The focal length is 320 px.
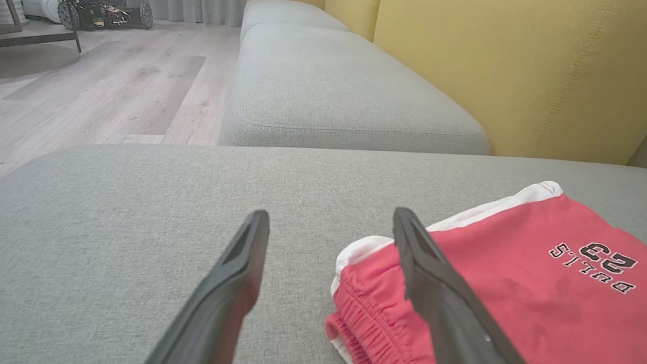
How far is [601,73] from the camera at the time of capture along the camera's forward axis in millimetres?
552

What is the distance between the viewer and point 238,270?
0.08 meters

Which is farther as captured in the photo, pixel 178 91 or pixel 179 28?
pixel 179 28

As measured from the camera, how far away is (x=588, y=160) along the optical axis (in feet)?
2.16

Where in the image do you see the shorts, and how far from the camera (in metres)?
[530, 294], 0.205 metres

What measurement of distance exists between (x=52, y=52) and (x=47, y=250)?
93.90 inches

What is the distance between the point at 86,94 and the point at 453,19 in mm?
1541

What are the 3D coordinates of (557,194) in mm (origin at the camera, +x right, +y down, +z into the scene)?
(242, 12, 320)

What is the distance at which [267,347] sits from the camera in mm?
189

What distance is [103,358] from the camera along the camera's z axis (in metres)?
0.18

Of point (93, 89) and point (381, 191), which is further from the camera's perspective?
point (93, 89)

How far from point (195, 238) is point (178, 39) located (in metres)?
2.77

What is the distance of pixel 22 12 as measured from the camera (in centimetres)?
243.5

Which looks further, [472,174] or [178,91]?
[178,91]

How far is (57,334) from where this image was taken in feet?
0.60

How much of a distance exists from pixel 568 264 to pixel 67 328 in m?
0.35

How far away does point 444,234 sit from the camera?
9.23 inches

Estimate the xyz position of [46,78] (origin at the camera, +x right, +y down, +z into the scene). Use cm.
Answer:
(-136.2, -50.8, 154.3)
